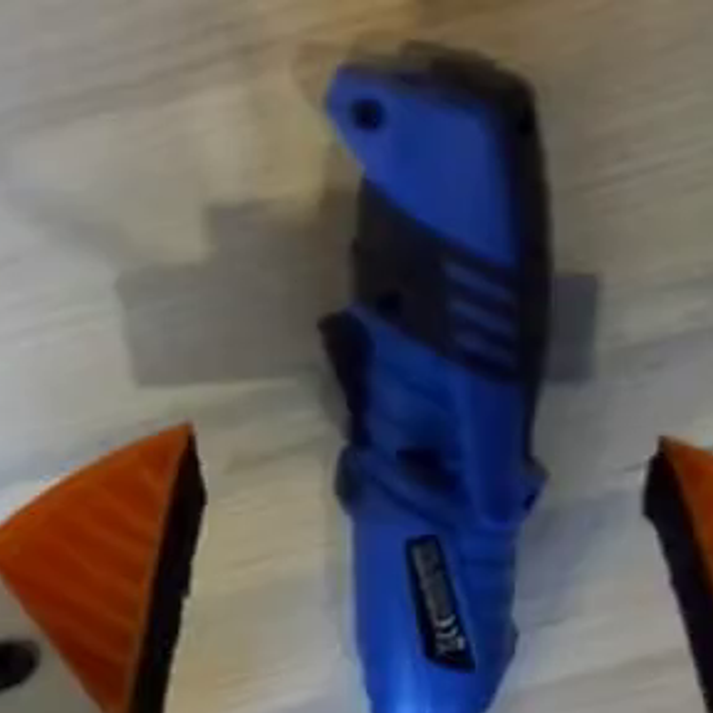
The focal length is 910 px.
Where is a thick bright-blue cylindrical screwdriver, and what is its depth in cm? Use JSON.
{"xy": [436, 446], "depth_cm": 22.0}
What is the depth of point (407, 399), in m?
0.215
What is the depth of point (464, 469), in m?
0.222
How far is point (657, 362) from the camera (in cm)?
26.0
